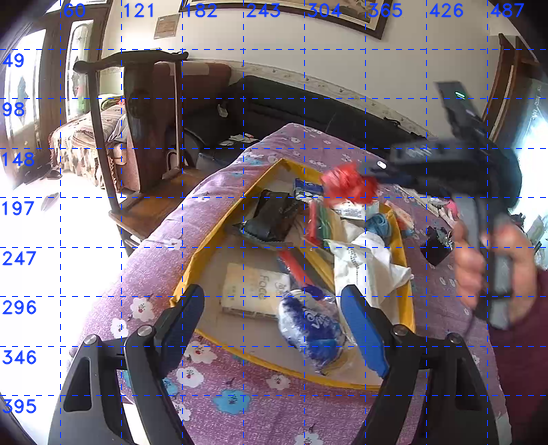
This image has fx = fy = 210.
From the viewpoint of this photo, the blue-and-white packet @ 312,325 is 15.4 cm away.
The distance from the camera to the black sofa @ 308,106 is 139.5 cm.
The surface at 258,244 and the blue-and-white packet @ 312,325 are 10.7 cm apart.
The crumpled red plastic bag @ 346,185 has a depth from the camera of 23.7 cm.
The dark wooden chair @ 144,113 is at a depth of 52.9 cm.
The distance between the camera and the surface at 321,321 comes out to 16.0 cm.
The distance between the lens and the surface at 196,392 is 11.9 cm.
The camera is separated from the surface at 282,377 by 14.6 cm.
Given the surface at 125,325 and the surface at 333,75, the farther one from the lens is the surface at 333,75.
